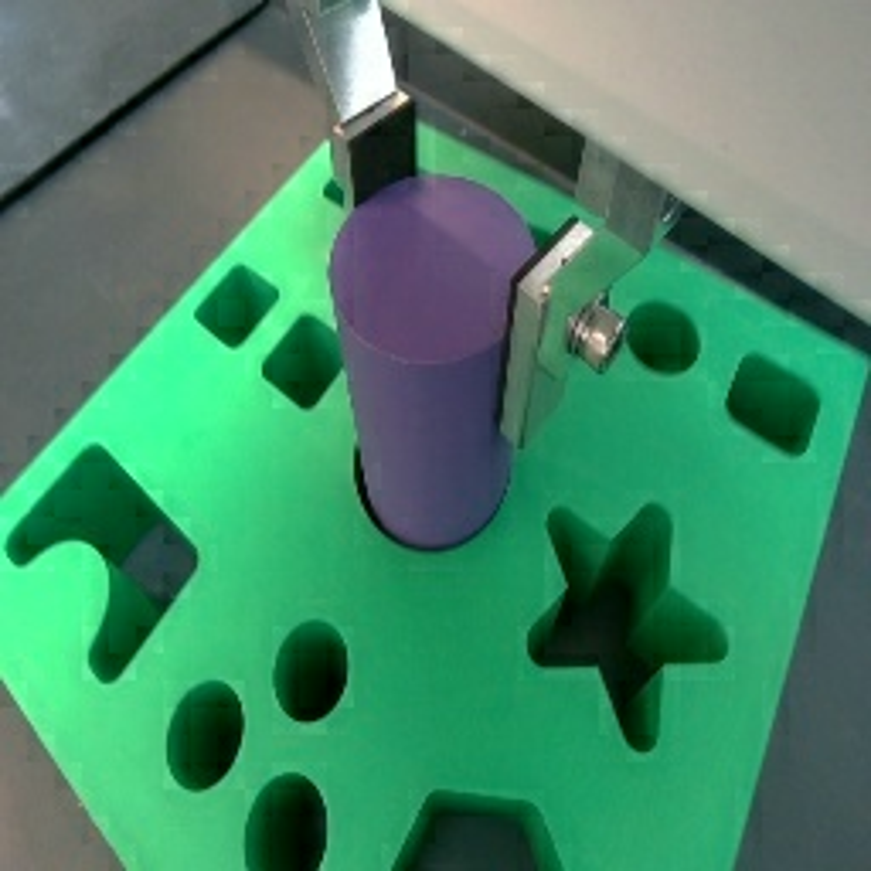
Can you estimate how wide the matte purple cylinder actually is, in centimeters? 3.6cm
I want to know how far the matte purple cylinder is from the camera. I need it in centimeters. 12.4cm
